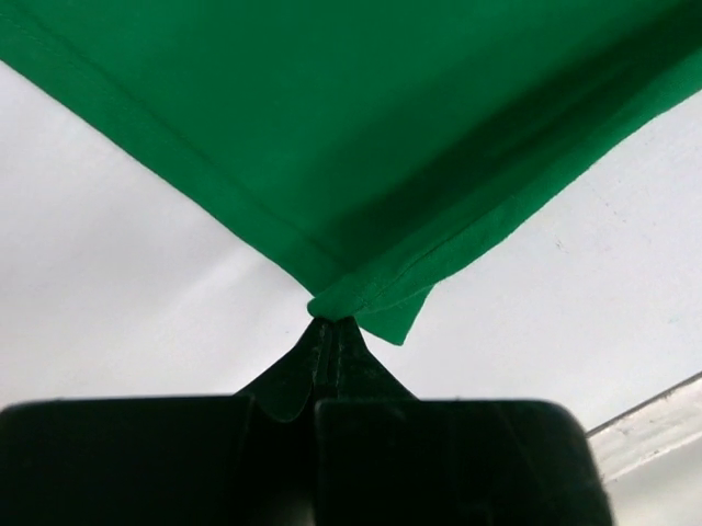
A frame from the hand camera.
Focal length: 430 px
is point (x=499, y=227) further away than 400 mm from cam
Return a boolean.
False
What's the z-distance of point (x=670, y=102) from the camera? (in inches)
7.6 in
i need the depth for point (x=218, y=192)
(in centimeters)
19.1 cm
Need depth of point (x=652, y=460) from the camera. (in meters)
0.385 m
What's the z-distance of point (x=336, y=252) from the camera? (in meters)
0.220 m
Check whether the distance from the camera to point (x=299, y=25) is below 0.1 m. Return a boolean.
False
